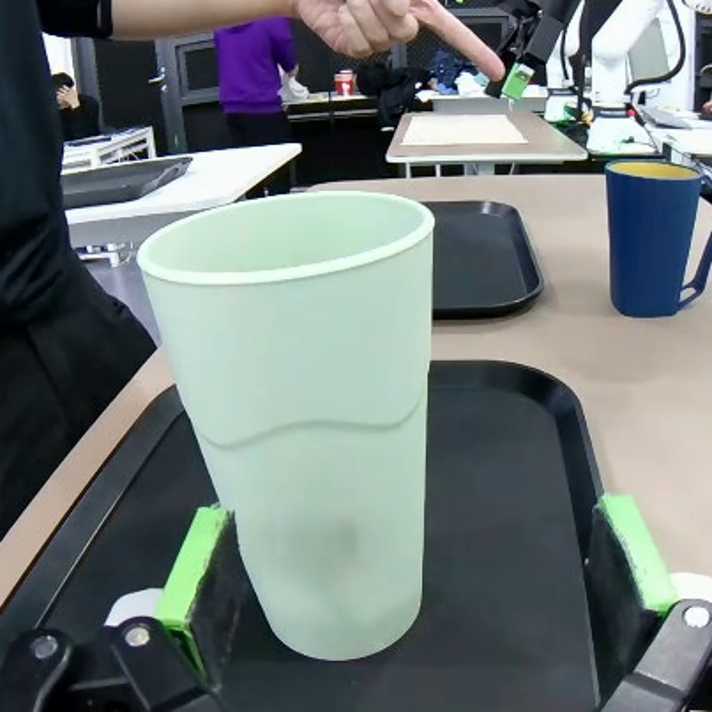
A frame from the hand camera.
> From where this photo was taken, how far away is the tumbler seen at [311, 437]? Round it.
17 centimetres
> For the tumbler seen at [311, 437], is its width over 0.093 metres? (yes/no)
no
